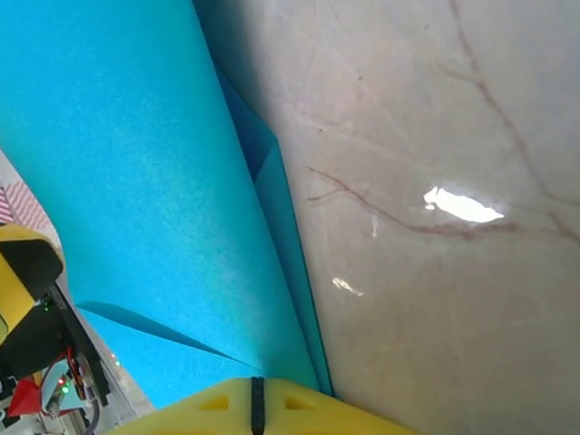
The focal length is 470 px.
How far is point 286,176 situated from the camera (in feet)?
0.239

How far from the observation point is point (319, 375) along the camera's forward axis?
0.084 metres

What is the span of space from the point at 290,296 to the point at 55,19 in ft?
0.205

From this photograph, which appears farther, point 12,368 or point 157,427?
point 12,368

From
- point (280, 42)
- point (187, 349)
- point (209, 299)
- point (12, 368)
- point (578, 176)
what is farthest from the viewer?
point (12, 368)

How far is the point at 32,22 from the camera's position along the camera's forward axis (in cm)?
8.3

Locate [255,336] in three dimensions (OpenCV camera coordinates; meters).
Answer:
(-0.007, 0.022, 0.087)

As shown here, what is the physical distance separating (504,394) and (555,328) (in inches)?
0.48

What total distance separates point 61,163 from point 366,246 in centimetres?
7.7

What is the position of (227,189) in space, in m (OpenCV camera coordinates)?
(-0.010, -0.004, 0.073)

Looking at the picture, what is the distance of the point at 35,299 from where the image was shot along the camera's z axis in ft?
0.594

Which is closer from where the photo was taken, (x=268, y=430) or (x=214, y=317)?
(x=268, y=430)

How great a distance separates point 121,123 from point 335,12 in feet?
0.148

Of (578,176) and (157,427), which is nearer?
(578,176)

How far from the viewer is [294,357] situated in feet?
0.277

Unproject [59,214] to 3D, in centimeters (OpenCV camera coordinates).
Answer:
(-6.2, -0.1, 12.2)

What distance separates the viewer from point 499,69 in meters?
0.042

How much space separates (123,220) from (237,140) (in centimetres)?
4.1

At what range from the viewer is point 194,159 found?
2.90 inches

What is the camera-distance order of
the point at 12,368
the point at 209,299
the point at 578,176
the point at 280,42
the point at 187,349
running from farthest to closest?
the point at 12,368
the point at 187,349
the point at 209,299
the point at 280,42
the point at 578,176

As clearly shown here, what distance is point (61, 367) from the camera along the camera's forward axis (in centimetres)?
45.0

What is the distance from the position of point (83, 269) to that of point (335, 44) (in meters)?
0.106

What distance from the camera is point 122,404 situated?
39.8 cm
